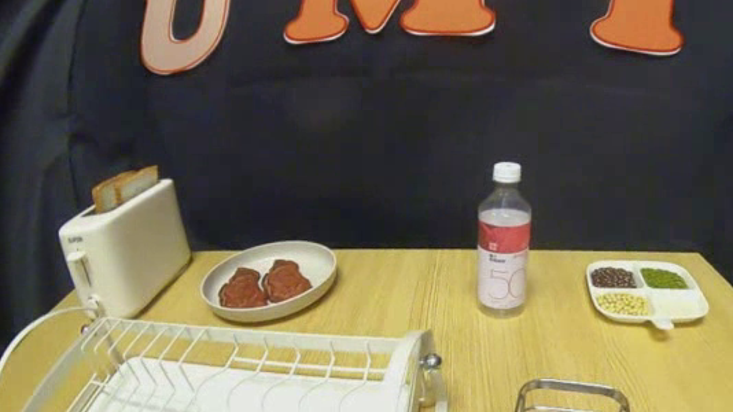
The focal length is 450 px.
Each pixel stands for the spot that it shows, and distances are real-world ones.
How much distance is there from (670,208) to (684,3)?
42.0cm

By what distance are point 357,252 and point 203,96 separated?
1.527 feet

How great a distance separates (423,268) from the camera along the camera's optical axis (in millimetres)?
640

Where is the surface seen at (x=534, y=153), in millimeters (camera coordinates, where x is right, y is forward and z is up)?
(259, 678, 102)

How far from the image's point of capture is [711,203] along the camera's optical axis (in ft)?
2.001

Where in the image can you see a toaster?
[126,247]

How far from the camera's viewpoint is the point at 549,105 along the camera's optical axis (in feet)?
2.131

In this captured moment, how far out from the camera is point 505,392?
1.147 ft

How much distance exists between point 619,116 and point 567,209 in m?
0.200

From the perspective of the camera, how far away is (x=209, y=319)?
1.770ft

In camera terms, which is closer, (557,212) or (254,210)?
(557,212)

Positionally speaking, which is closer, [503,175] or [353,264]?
[503,175]

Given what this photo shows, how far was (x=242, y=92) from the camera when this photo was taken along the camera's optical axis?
2.571ft

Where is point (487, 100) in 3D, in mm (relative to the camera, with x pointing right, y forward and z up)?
(176, 675, 192)

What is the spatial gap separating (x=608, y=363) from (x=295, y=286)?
39.6 cm

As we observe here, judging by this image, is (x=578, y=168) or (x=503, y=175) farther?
(x=578, y=168)

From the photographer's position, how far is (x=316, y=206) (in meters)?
0.806

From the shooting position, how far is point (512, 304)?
475 mm
